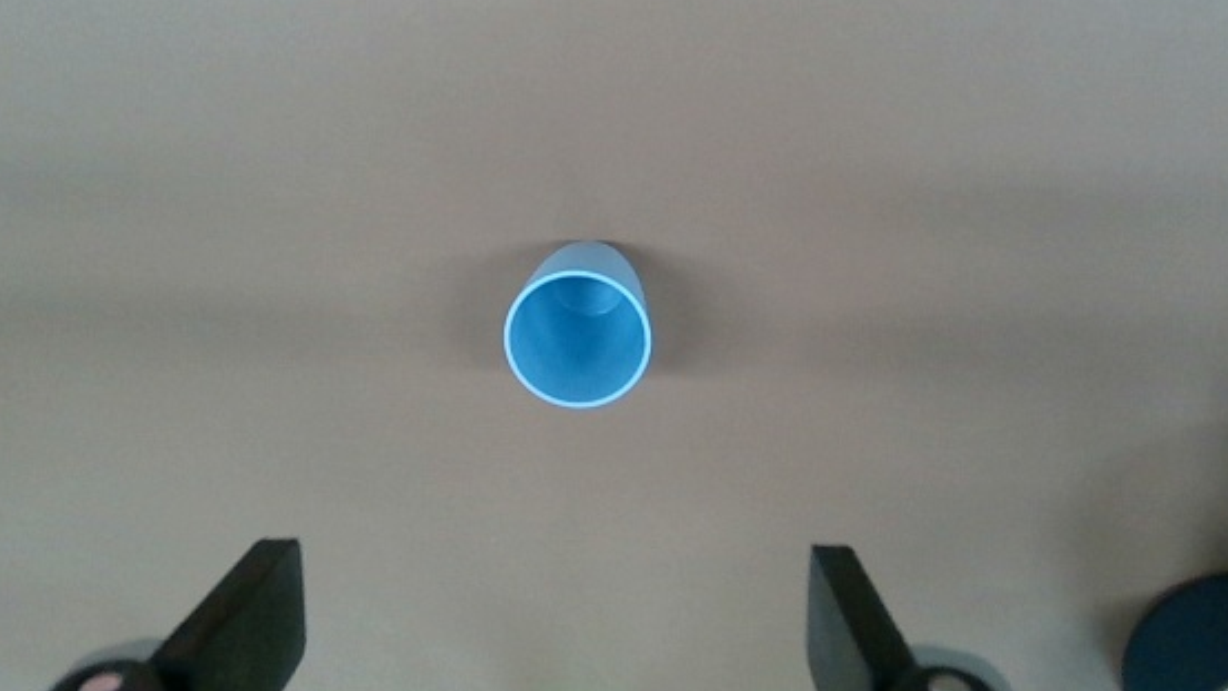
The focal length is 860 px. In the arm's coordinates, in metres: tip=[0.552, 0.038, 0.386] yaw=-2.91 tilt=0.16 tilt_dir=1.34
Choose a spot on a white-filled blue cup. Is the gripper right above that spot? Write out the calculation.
White-filled blue cup: at (578, 321)
Going straight down, the gripper lands at: (642, 185)
Offset right in the image: about -0.042 m
Offset up in the image: about -0.087 m
Image right, in the arm's axes = (cos(yaw), sin(yaw)) = (cos(-2.91), sin(-2.91)) = (-0.973, -0.230)
Image up, in the arm's axes = (-sin(yaw), cos(yaw)) = (0.230, -0.973)
Move = offset right * image right + offset up * image up = -0.042 * (-0.973, -0.230) + (-0.087) * (0.230, -0.973) = (0.021, 0.094) m
Target = tip + move = (0.552, 0.038) + (0.021, 0.094) = (0.573, 0.132) m
Distance to move = sqrt(0.021^2 + 0.094^2) = 0.096 m
Lined up (within 0.02 m)? 0.096 >= 0.02, so no
